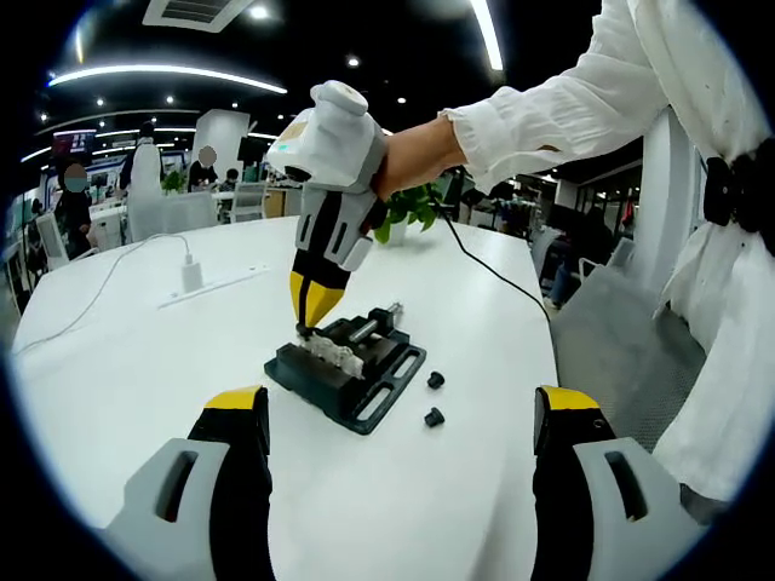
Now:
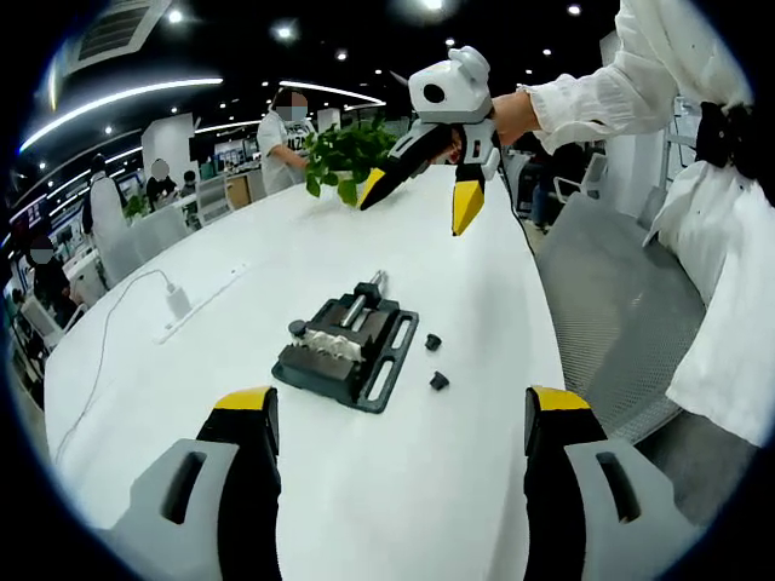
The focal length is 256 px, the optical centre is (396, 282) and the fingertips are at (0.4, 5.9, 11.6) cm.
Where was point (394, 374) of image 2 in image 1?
[389, 401]
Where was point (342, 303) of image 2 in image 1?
[352, 323]
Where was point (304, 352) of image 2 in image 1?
[304, 355]
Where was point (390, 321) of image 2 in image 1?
[397, 351]
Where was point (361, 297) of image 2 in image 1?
[374, 321]
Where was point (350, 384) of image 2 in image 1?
[342, 398]
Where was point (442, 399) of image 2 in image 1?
[434, 435]
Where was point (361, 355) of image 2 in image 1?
[361, 372]
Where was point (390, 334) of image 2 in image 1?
[394, 363]
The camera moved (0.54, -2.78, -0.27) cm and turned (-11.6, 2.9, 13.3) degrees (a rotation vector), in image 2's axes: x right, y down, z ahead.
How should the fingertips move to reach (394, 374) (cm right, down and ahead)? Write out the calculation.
In image 1: (389, 401)
Lens distortion: too large to triangulate
Estimated depth ≈ 25.5 cm
Right of the camera ≈ -0.2 cm
Down from the camera ≈ 9.6 cm
From the fingertips = (right, down, depth) - fingertips = (-0.2, 9.6, 25.5) - (0.4, 5.9, 11.6) = (-0.6, 3.7, 13.9) cm
Would closing now pinch that exact spot? no
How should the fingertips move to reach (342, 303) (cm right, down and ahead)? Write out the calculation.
In image 1: (352, 323)
Lens distortion: small
Corrected for the turn = (352, 323) rotated by (11.6, -2.9, -13.3) degrees = (344, 282)
Shift in y = 282 - 303 = -21 px
Pixels from centre = 282 - 282 = 0 px
Depth = (focal length · move down - pixels from centre · move ahead) / shift = (256 · (-2.78) - 0 · (-0.27)) / (-21) = (-711.68 - 0) / (-21) = -711.68 / (-21) = 33.9 cm
Right of the camera ≈ -7.3 cm
Down from the camera ≈ 2.7 cm
From the fingertips = (right, down, depth) - fingertips = (-7.3, 2.7, 33.9) - (0.4, 5.9, 11.6) = (-7.7, -3.2, 22.3) cm
Would closing now pinch that exact spot? no
